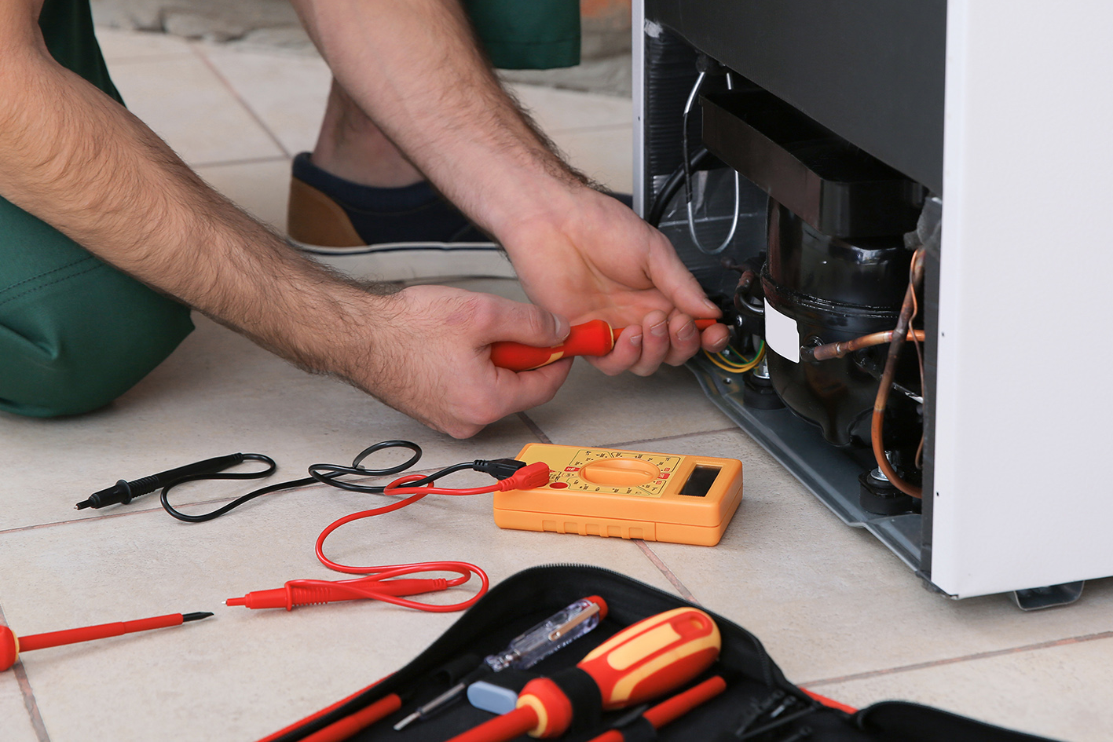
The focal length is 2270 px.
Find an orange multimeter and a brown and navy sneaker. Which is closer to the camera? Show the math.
Orange multimeter: pixel (624, 494), depth ~ 117.2 cm
Brown and navy sneaker: pixel (385, 230), depth ~ 158.0 cm
Comparison: 117.2 < 158.0
Closer: orange multimeter
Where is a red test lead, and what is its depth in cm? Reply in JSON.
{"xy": [386, 572], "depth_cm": 113.3}
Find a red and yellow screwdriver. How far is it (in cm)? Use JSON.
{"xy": [569, 348], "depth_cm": 126.6}
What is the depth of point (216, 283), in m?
1.241
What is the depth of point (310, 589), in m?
1.103
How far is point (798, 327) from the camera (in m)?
1.201
